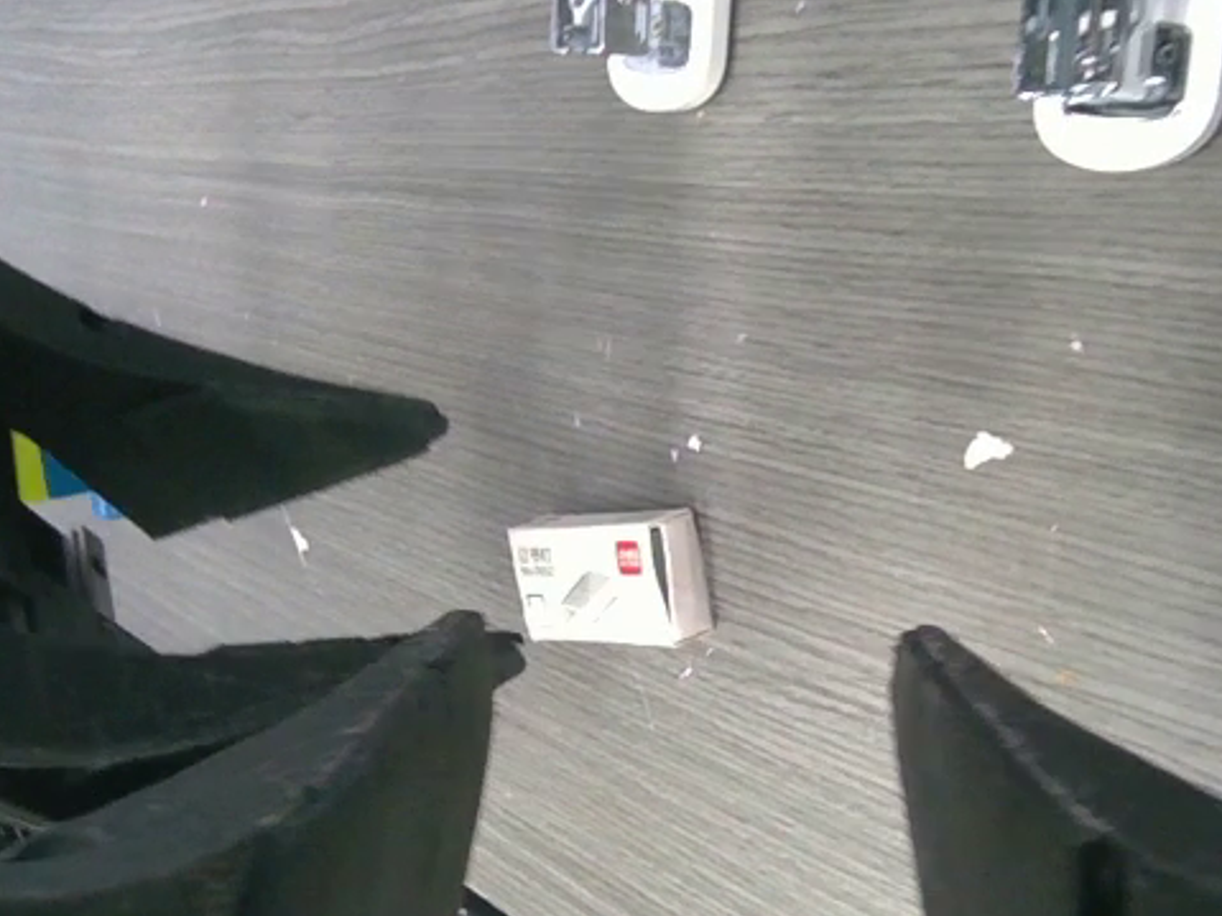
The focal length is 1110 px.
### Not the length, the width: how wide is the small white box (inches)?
1.3 inches

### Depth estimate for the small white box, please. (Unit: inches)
10.5 inches

